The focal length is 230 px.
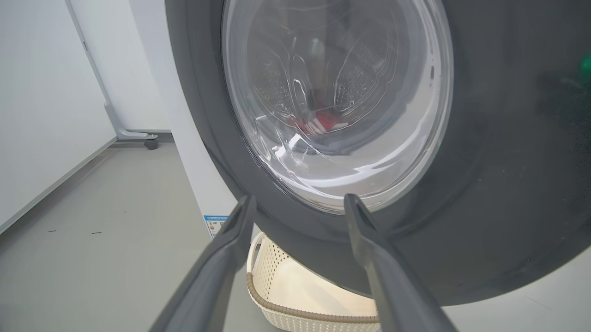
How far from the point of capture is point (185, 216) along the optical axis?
1.962ft

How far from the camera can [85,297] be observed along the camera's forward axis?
40.6cm

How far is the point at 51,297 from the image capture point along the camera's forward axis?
388 millimetres

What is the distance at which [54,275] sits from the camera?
417 millimetres

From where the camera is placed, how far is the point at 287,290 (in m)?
0.494

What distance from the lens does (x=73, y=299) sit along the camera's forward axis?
0.397 meters

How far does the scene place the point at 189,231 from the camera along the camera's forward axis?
568 millimetres
